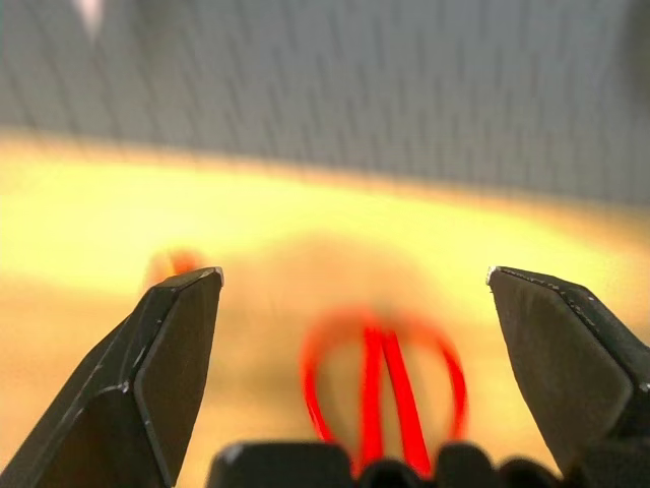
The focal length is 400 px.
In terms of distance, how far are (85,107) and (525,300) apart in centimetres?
24.7

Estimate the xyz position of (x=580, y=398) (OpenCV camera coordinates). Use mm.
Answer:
(46, 27, 70)

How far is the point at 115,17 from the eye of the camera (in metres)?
0.19

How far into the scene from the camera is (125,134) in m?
0.24

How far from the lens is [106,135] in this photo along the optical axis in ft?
0.81

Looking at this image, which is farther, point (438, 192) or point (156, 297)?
point (438, 192)

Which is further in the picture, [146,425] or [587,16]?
[587,16]

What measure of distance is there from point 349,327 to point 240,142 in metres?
0.13

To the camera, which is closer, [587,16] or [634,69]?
[587,16]

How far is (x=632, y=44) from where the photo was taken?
216mm

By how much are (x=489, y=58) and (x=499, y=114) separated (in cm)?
4.0

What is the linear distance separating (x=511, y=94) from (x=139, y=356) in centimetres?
24.8

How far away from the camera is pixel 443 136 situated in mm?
260

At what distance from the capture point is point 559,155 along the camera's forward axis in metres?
0.28

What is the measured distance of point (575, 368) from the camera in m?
0.07

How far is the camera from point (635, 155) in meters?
0.28

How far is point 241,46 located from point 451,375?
213 millimetres

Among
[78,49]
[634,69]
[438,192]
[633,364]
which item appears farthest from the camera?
[438,192]

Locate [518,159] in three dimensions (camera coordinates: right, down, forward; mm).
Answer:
(137, -61, 279)

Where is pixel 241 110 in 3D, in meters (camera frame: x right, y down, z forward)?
(-0.048, -0.080, 0.235)

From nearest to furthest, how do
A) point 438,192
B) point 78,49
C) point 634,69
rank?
1. point 78,49
2. point 634,69
3. point 438,192

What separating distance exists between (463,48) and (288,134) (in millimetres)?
110

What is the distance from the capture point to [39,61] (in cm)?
20.7
